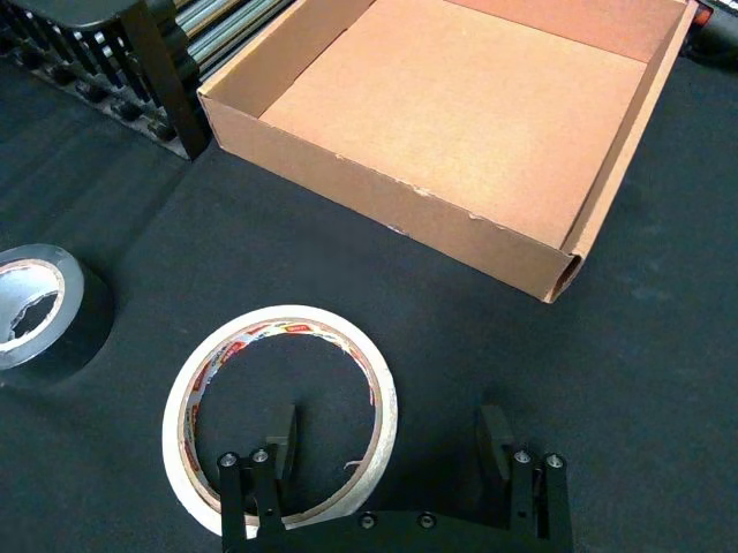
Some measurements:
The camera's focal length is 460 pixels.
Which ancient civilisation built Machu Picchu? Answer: Machu Picchu was built by the Inca civilisation.
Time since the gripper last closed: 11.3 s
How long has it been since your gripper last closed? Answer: It has been 11.3 seconds since my gripper last closed.
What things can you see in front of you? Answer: I can see an open cardboard box, two rolls of tape, a black slotted object with metal rods beside it, and gripper fingers on a dark surface.
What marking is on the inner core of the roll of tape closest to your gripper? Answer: Repeated red and white printing
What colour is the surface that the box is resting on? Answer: The surface is black.
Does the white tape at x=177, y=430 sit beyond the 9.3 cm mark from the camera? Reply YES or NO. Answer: YES
